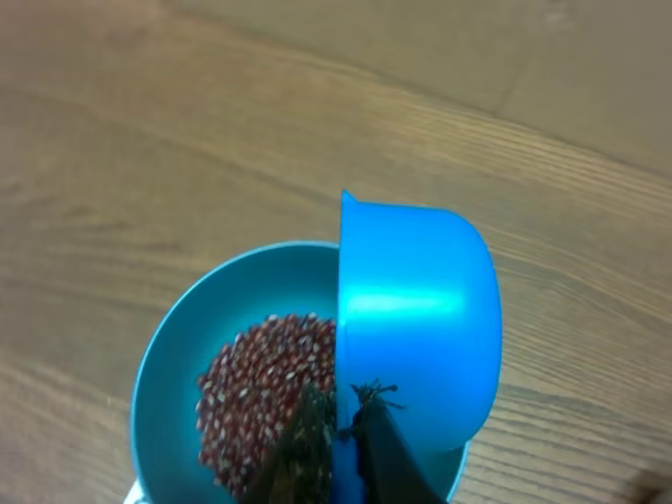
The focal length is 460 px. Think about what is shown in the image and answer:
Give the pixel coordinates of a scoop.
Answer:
(416, 315)

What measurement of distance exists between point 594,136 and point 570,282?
15.9cm

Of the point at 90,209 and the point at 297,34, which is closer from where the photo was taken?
the point at 90,209

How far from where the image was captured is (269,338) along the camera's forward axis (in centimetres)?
29.0

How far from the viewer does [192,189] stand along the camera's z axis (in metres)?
0.389

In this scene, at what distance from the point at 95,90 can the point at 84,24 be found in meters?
0.092

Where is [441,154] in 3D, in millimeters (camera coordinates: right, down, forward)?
(101, -92, 427)

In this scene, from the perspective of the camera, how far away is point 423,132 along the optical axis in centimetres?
43.8

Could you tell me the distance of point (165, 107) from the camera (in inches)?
16.76

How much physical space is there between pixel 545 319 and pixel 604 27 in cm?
23.9

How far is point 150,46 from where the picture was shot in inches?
18.03

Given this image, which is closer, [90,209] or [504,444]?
[504,444]

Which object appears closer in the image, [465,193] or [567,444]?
[567,444]

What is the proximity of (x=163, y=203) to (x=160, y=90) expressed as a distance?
0.127 m

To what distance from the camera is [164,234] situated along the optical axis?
1.208 ft

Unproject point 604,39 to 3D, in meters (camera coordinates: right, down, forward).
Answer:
(0.219, -0.173, 0.358)

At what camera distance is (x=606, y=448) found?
0.320 metres

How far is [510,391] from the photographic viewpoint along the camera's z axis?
33.4 cm
